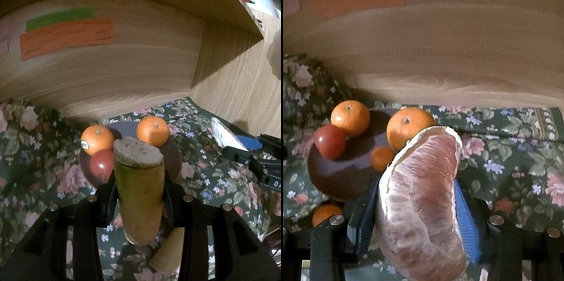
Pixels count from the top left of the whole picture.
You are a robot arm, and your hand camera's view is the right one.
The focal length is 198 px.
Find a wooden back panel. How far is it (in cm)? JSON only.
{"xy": [452, 50], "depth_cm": 32.5}
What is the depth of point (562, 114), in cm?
30.9
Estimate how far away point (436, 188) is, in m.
0.107
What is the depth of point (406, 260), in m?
0.081
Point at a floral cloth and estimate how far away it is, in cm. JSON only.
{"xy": [531, 178], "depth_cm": 22.8}
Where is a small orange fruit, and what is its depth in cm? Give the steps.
Location: (382, 158)
Edges: (372, 167), (389, 147)
Span in the image = √((389 − 372)² + (167 − 147)²) = 26 px
True span ≈ 3.3 cm
Depth = focal length × true span ÷ span in the image = 198 × 3.3 ÷ 26 = 25.1 cm
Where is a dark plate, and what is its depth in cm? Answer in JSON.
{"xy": [343, 175], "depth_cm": 25.4}
